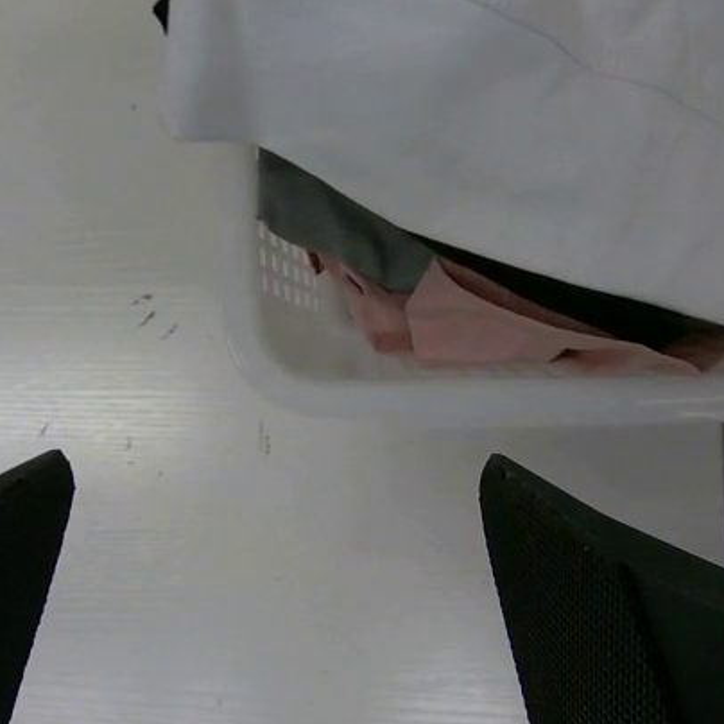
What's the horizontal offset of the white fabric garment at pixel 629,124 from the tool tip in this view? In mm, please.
Maybe 113mm to the right.
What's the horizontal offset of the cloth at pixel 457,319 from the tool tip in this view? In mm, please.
Maybe 65mm to the right.
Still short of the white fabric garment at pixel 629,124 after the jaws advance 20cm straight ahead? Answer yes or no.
no
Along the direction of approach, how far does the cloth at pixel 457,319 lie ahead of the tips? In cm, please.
Around 10.9cm forward.
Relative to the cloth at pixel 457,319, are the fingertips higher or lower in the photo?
In the photo, the fingertips appear lower than the cloth at pixel 457,319.
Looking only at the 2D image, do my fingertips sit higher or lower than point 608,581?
In the 2D image, the fingertips appear higher than point 608,581.
